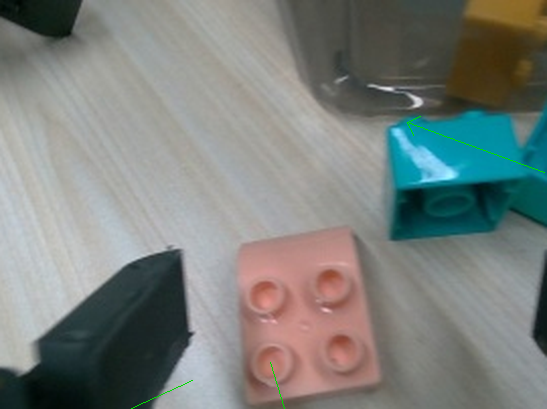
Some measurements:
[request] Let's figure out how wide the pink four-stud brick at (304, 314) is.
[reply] Best guess: 3.1 cm.
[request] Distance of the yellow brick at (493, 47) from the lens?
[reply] 12.5 cm.
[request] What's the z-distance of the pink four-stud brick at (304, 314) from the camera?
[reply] The pink four-stud brick at (304, 314) sits about 10.9 cm away.
